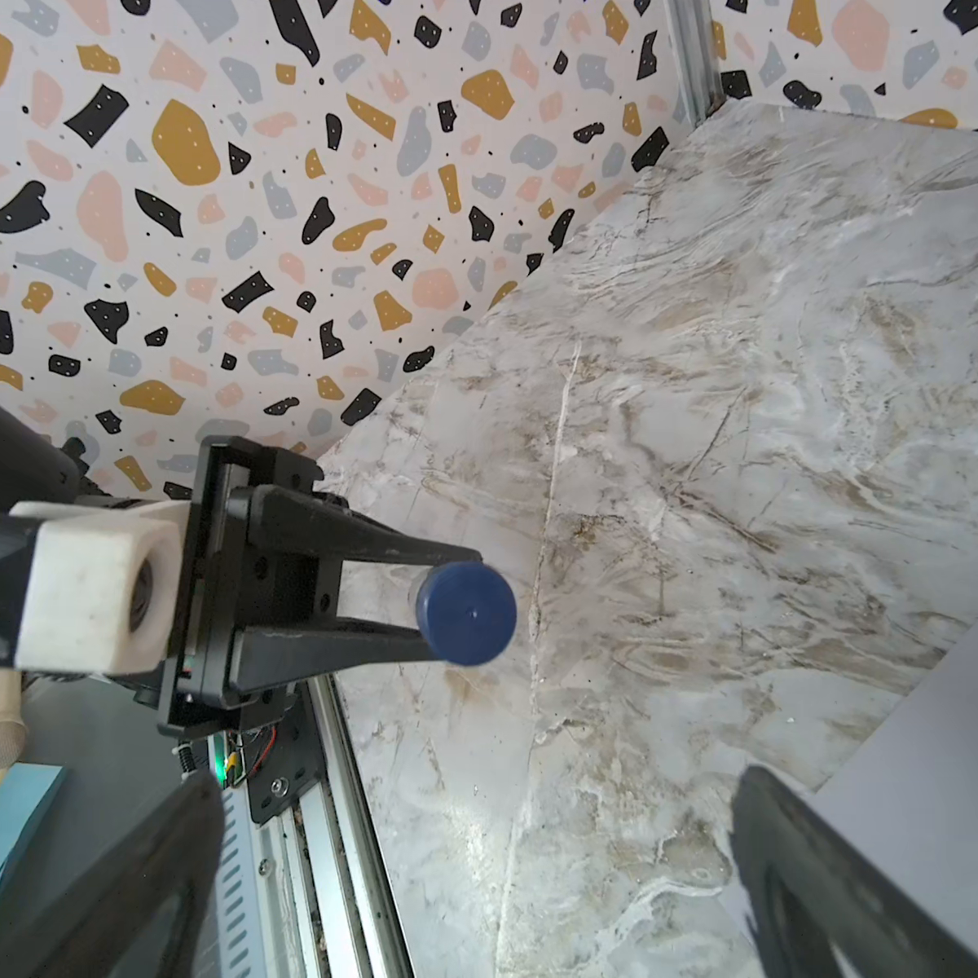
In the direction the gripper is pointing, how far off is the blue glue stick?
5.1 cm.
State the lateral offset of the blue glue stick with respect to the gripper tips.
0.2 cm to the left.
